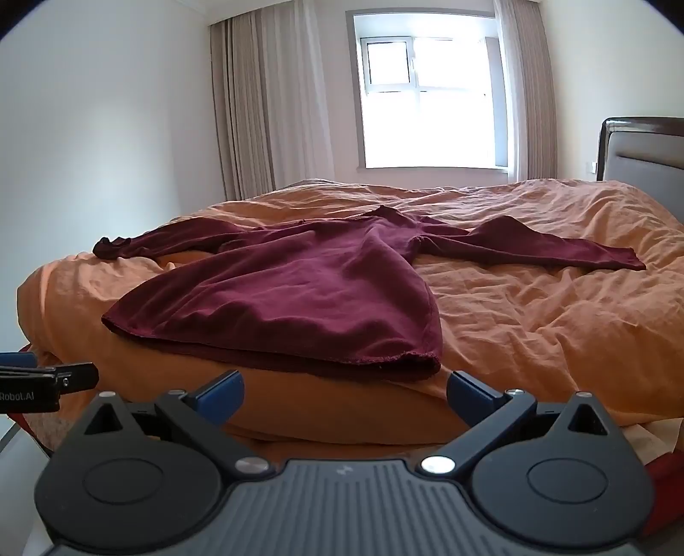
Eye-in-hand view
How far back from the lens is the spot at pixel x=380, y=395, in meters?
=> The spot at pixel x=380, y=395 sits about 0.22 m away.
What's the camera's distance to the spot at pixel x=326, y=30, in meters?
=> The depth is 2.20 m.
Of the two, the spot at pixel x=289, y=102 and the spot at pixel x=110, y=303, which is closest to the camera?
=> Closer: the spot at pixel x=110, y=303
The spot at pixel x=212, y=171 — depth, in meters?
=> Roughly 2.67 m from the viewpoint.
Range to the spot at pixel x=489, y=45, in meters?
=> 2.23 m from the camera.
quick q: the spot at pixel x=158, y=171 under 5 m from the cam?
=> Yes.
